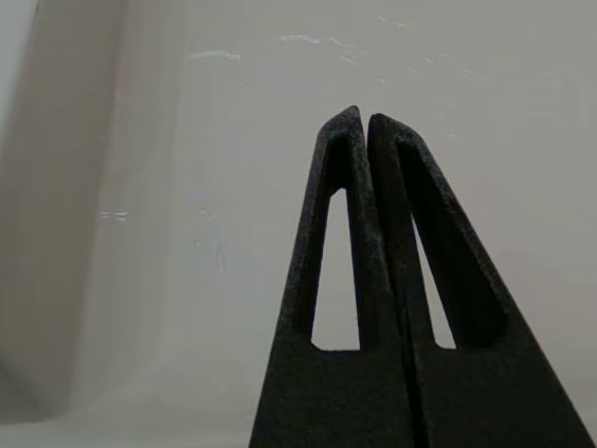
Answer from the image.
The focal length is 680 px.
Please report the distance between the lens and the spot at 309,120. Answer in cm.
24.0 cm

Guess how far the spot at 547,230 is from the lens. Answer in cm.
21.0 cm

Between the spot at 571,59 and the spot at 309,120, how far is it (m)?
0.101 m

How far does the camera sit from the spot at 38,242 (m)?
0.179 m

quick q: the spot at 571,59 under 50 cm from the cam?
yes

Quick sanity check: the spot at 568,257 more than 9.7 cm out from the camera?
yes

